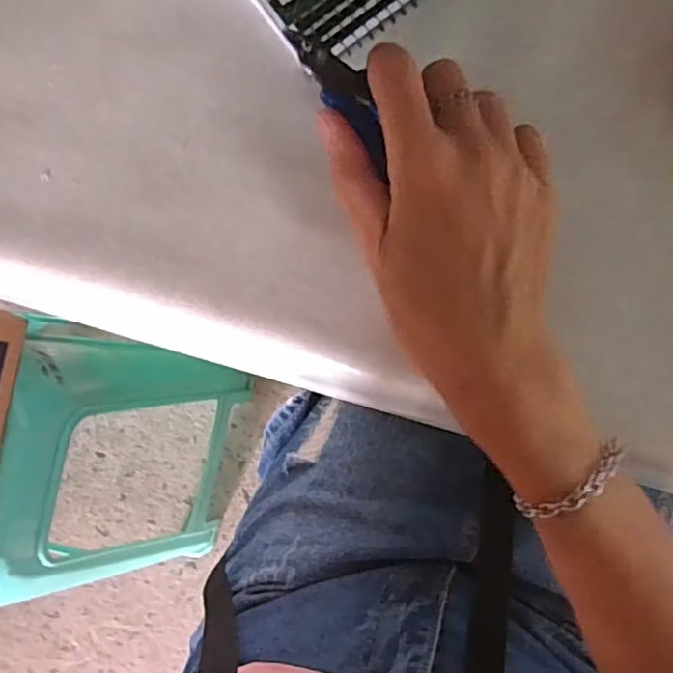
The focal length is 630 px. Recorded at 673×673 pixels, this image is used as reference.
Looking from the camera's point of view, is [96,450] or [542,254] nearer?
[542,254]

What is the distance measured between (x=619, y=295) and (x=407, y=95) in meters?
0.131

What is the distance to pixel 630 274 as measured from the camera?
288 mm

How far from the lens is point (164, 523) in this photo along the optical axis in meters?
1.089

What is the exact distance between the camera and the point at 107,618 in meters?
1.059

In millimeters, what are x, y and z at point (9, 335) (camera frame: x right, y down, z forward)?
(-276, 3, 549)

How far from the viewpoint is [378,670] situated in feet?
1.097

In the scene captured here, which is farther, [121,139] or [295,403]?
[295,403]

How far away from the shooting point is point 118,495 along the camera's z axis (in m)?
1.103

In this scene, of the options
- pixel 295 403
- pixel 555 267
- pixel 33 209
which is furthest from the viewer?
pixel 295 403

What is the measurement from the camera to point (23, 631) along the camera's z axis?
1070 mm

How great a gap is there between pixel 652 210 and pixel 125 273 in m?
0.249

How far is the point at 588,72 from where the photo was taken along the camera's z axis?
0.306 metres

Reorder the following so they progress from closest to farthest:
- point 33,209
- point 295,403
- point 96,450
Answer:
point 33,209 < point 295,403 < point 96,450

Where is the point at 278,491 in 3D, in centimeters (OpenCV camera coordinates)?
(-4.3, 11.9, 46.7)

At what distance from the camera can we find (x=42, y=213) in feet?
1.042

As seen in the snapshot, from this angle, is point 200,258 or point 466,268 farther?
point 200,258

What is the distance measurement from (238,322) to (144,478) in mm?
890

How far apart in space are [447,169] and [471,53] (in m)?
0.103

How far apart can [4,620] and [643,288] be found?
117.3 centimetres

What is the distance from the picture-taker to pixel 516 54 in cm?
30.9

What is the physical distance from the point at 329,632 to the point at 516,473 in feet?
0.628

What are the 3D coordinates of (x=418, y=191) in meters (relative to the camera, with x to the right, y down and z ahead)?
(0.031, -0.052, 0.240)
